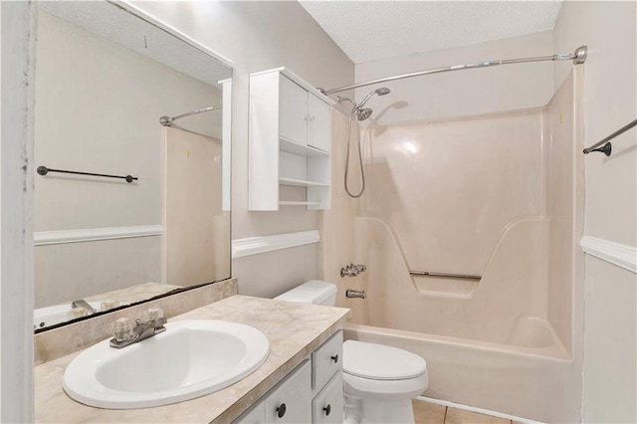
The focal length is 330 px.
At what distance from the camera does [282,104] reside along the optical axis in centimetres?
158

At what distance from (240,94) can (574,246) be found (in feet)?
6.01

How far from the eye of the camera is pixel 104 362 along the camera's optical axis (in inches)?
31.6

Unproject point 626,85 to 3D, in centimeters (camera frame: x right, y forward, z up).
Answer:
(110, 118, 45)

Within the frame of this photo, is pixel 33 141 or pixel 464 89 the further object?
pixel 464 89

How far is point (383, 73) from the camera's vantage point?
2.93 metres

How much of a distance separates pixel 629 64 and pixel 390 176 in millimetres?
1807

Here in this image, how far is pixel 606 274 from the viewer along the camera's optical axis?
1299 millimetres

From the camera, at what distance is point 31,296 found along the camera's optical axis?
0.90 ft

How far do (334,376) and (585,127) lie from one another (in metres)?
1.65

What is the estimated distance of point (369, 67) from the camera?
297 centimetres

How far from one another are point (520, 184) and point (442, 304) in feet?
3.56

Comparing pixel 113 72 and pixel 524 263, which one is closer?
pixel 113 72

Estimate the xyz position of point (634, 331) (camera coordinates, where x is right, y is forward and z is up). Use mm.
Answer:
(1008, 1052, -383)

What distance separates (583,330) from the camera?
156 cm

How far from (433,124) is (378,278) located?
1357mm

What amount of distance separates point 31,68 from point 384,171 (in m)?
2.77

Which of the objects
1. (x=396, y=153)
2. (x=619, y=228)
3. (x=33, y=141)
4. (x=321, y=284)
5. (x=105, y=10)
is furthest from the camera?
(x=396, y=153)

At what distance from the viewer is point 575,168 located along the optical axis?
1.70 meters

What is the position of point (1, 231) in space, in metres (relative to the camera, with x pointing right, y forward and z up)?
(-0.24, 0.25, -0.01)

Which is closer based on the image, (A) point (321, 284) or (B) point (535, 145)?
(A) point (321, 284)

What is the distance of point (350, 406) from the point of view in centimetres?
171

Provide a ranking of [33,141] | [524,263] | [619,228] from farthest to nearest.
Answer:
[524,263], [619,228], [33,141]
